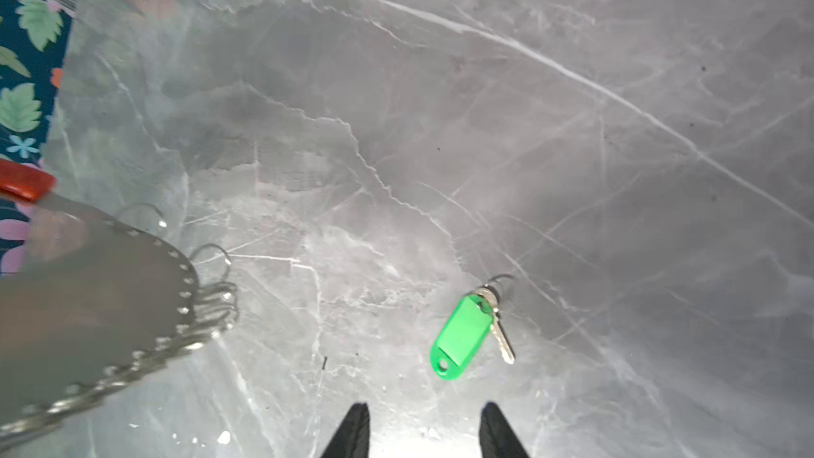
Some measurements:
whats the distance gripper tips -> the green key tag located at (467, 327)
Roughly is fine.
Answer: 0.09 m
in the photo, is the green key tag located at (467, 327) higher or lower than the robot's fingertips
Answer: higher
